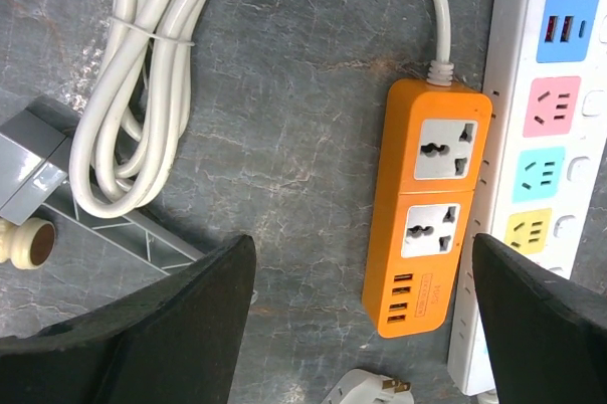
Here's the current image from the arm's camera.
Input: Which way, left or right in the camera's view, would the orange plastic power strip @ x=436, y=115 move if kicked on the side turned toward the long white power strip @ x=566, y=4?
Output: left
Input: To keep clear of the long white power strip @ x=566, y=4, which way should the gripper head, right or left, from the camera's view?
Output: left
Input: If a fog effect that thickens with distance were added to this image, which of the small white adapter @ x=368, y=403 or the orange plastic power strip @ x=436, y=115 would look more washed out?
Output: the small white adapter
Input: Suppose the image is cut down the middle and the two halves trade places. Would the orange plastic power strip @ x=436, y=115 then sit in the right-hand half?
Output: no
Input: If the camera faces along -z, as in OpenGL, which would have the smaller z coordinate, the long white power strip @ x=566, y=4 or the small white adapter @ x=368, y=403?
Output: the small white adapter
